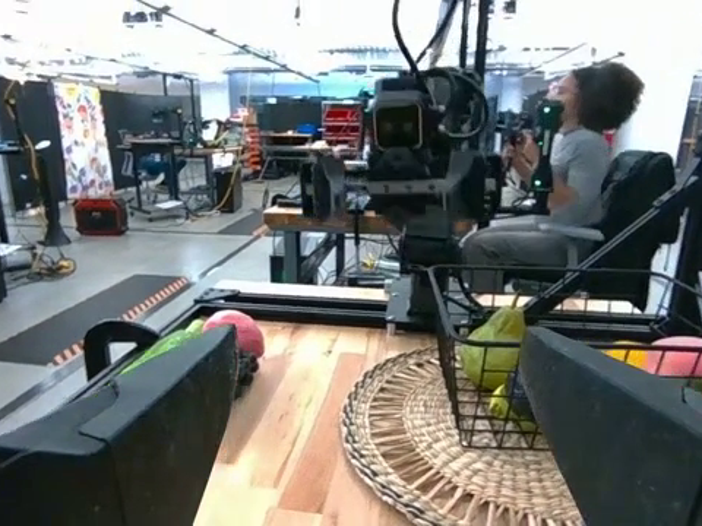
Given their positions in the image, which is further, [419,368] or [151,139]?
[151,139]

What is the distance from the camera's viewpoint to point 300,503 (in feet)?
1.26

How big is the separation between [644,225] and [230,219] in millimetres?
5086

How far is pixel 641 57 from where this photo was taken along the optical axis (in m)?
4.45

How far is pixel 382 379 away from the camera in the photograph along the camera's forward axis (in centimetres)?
56.8

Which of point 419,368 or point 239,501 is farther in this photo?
point 419,368

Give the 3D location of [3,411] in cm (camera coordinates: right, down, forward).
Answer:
(-143.0, 61.1, 190.9)

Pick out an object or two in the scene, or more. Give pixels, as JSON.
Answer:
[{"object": "person", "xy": [576, 138]}]

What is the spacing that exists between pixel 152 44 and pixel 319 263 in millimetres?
4263

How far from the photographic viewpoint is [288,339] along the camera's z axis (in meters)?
0.68

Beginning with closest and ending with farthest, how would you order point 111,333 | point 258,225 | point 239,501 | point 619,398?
point 619,398 < point 239,501 < point 111,333 < point 258,225

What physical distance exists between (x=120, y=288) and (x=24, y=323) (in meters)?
0.68

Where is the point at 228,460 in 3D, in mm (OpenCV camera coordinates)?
(-113, 183, 434)

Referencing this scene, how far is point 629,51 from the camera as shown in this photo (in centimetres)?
448.3

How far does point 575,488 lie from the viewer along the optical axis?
0.09m

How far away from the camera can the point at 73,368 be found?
2254 millimetres

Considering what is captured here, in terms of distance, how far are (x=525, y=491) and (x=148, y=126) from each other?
586.9 cm

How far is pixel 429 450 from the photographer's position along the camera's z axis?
1.457 ft
